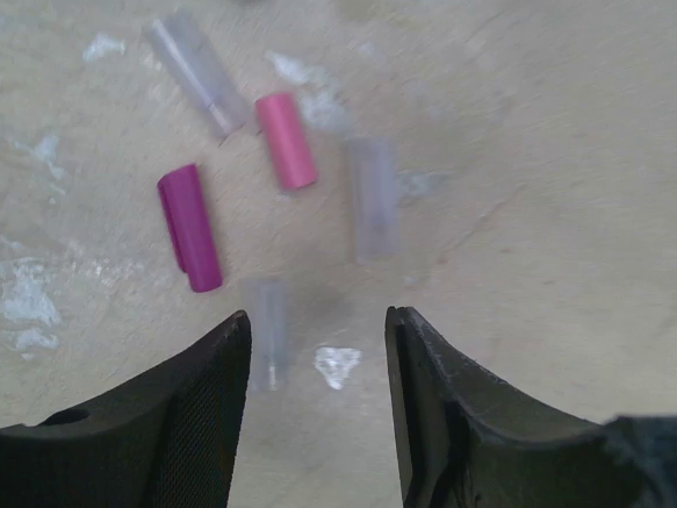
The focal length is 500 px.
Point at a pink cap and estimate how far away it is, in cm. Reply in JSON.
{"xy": [293, 162], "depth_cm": 16.1}
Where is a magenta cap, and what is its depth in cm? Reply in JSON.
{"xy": [180, 188], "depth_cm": 15.8}
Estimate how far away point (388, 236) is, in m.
0.178
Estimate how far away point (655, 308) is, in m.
0.195
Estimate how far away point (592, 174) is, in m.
0.182
